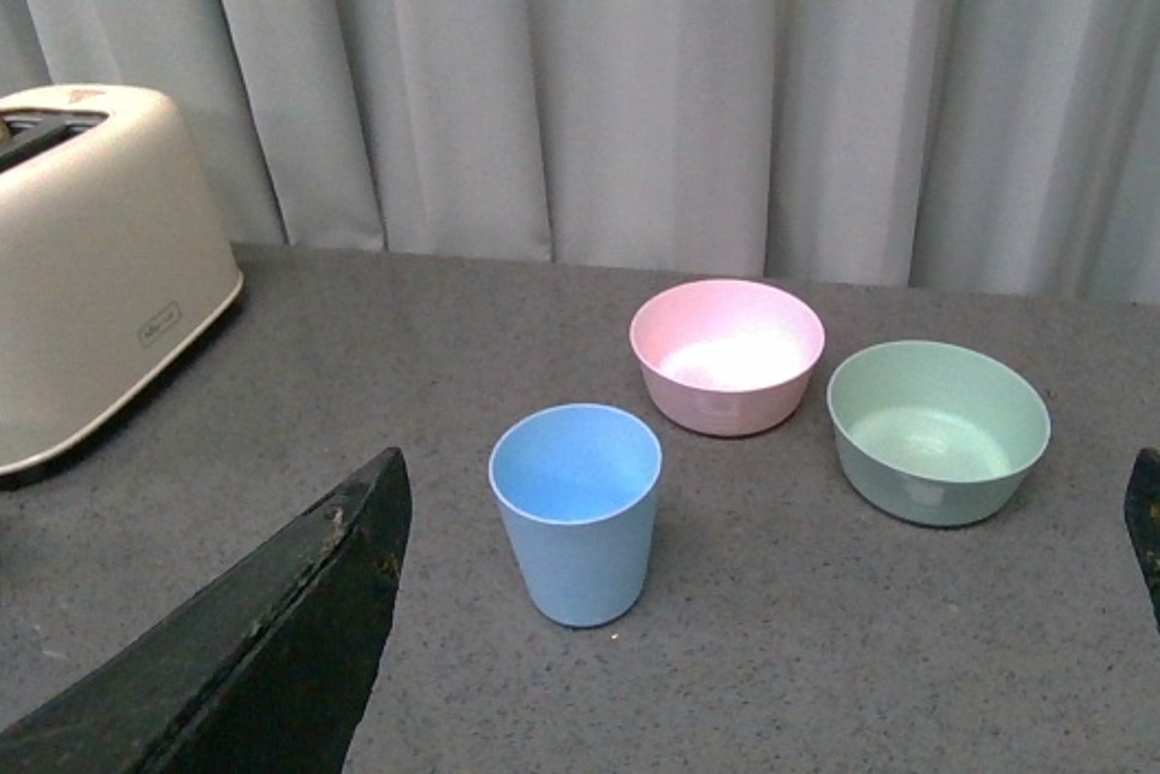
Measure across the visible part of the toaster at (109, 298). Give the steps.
Physical span ≈ 21.7 cm
Endpoints: (109, 86), (109, 417)
Apparent span = 417 − 86 = 331 px
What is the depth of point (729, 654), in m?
0.398
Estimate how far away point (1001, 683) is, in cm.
38.5
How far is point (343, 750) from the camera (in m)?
0.085
